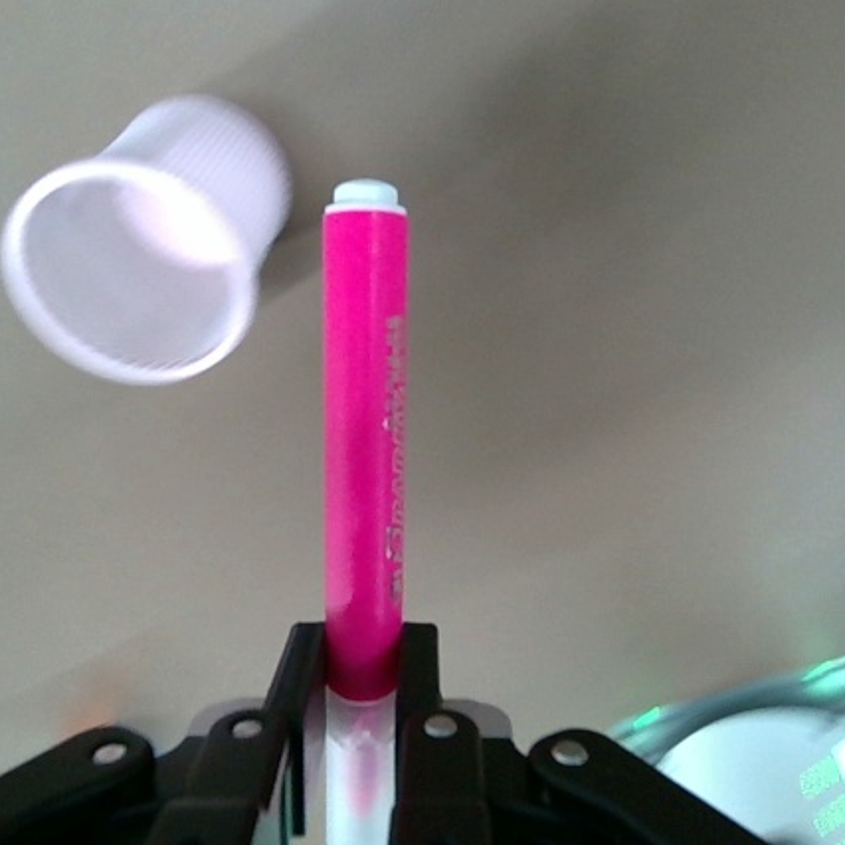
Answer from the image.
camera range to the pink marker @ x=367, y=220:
12.7 centimetres
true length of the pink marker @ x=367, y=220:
9.7 centimetres
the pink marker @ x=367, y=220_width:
1.4 centimetres
